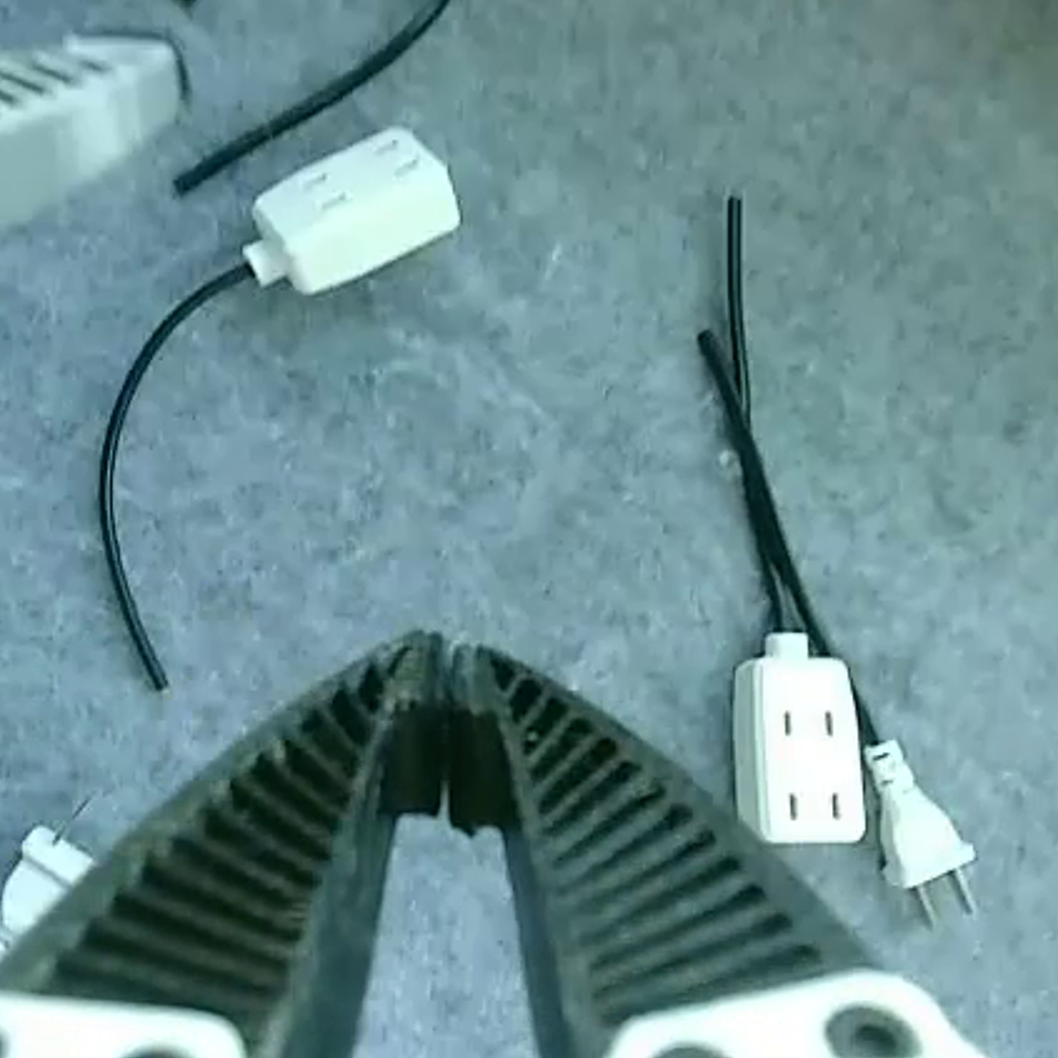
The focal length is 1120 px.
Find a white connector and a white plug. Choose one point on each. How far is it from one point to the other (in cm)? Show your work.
White connector: at (48, 871), depth ≈ 27.0 cm
White plug: at (376, 198), depth ≈ 29.1 cm
Gap across the image ≈ 18.2 cm
Depth gap = 29.1 − 27.0 = 2.1 cm
Distance = √(gap across the image² + depth gap²) = √(18.2² + 2.1²) = 18.3 cm
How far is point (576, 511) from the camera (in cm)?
31.5
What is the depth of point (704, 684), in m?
0.315
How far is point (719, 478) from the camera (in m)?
0.326
